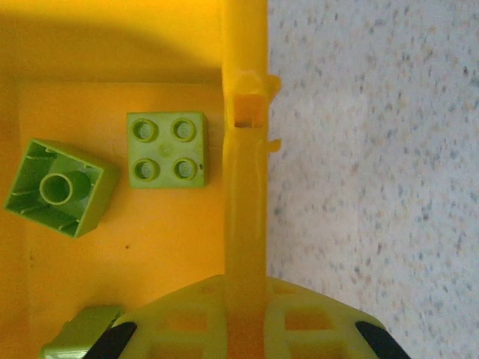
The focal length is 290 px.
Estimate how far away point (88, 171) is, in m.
0.13
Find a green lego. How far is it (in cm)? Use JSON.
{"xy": [167, 141], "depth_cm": 12.1}
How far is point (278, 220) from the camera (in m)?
0.14
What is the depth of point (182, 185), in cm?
12.2
